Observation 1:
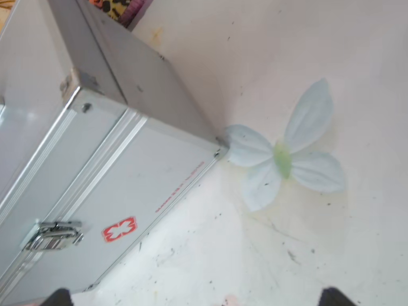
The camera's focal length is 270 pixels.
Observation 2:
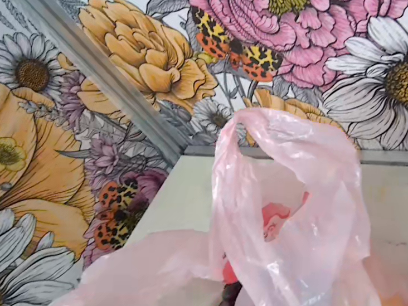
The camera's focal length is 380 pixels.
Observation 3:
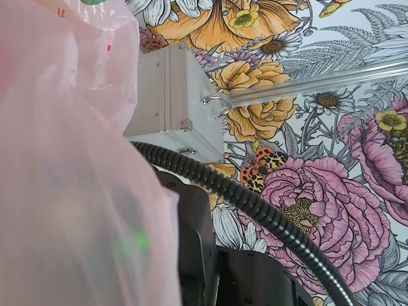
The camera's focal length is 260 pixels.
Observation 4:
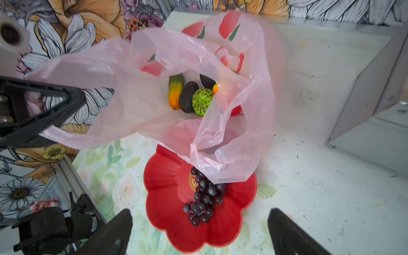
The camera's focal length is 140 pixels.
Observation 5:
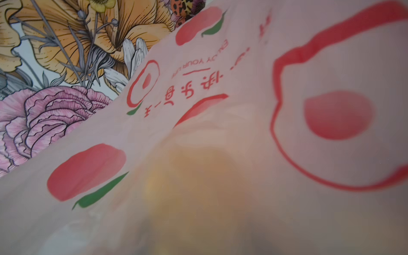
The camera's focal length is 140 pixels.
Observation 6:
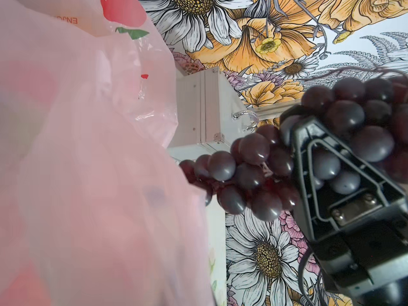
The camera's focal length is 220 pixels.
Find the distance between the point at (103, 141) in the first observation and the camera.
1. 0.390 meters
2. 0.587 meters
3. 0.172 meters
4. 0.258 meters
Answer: 3. 0.172 meters
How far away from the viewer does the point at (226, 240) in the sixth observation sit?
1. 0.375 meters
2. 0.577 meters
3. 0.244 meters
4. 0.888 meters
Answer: 4. 0.888 meters
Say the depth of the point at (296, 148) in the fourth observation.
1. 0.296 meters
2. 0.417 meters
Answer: 1. 0.296 meters
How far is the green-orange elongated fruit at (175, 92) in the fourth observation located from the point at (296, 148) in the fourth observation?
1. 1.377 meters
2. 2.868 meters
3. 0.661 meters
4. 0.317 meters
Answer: 4. 0.317 meters
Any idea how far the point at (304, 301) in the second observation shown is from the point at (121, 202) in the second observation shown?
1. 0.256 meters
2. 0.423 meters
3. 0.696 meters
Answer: 3. 0.696 meters
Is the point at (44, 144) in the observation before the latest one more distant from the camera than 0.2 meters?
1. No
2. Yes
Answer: 2. Yes
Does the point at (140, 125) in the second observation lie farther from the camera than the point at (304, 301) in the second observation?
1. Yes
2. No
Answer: 1. Yes
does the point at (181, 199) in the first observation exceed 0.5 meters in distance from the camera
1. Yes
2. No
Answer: 2. No
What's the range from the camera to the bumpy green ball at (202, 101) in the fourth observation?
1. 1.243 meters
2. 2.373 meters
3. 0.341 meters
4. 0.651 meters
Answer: 3. 0.341 meters
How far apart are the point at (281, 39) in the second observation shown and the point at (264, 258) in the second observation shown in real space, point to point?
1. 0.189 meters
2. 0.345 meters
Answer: 2. 0.345 meters
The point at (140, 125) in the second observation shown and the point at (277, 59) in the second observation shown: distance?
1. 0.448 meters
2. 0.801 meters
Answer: 1. 0.448 meters
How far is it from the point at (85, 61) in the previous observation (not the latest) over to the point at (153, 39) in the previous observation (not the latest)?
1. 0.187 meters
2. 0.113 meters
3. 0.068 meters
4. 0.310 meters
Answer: 1. 0.187 meters
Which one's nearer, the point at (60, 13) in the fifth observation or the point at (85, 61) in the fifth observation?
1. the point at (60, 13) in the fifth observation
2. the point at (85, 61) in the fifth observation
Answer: 1. the point at (60, 13) in the fifth observation
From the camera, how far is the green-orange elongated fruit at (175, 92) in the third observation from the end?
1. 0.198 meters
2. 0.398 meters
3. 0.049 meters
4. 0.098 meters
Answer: 2. 0.398 meters
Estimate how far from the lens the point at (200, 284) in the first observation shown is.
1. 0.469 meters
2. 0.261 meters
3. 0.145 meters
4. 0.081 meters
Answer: 2. 0.261 meters
